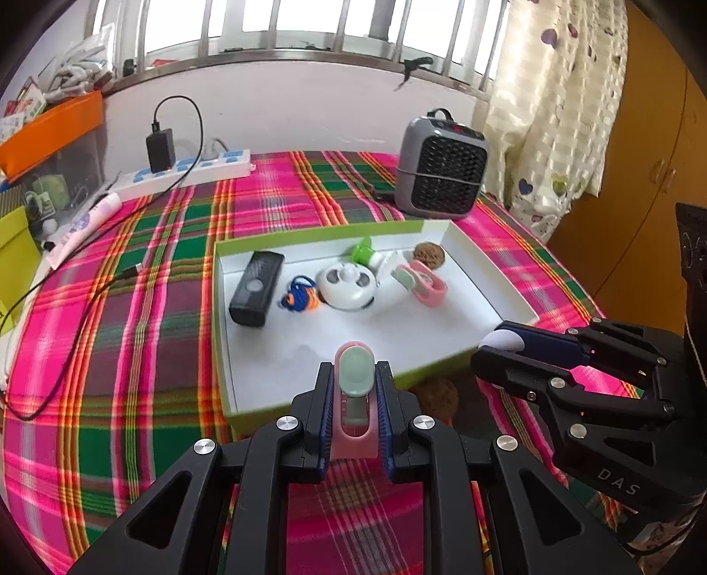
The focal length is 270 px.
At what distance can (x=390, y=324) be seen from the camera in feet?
0.697

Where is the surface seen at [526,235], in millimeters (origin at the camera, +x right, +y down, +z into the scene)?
(293, -110, 385)

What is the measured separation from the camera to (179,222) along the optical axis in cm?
27.0

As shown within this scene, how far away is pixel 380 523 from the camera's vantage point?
0.115m

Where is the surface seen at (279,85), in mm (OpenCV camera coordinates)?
(-150, -435, 408)

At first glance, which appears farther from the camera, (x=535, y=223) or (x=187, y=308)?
(x=535, y=223)

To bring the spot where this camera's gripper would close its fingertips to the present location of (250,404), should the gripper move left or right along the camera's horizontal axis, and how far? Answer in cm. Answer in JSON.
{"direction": "left", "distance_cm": 6.4}

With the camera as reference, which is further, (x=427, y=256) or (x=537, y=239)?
(x=537, y=239)

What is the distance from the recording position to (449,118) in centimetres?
29.6

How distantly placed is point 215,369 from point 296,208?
216 millimetres

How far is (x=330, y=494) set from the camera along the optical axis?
0.409ft

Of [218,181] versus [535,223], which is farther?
[535,223]

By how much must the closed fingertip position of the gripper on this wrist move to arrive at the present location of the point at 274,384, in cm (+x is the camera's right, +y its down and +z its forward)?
(-5.1, 1.9, 3.4)

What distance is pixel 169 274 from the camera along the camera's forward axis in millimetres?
214

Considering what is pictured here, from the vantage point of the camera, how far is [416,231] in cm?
27.2

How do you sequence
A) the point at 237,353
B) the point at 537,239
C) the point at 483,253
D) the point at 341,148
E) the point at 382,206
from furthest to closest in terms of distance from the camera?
the point at 341,148
the point at 537,239
the point at 382,206
the point at 483,253
the point at 237,353

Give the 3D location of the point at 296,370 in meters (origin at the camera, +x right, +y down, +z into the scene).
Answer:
(-0.038, 0.046, 0.174)

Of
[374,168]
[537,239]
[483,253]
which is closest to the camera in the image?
[483,253]

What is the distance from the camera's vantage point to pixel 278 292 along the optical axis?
0.713 ft

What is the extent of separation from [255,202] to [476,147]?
28.5 cm

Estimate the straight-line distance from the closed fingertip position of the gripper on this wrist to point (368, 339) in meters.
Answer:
0.071

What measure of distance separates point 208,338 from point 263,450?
14.1cm

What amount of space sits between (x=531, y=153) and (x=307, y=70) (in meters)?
0.611

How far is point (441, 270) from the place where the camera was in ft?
0.882

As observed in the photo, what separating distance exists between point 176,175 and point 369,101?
1.420ft

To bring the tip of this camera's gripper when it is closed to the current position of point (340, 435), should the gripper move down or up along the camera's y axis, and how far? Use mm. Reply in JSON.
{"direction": "down", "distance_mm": 17}

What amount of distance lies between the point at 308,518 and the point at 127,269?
0.261 meters
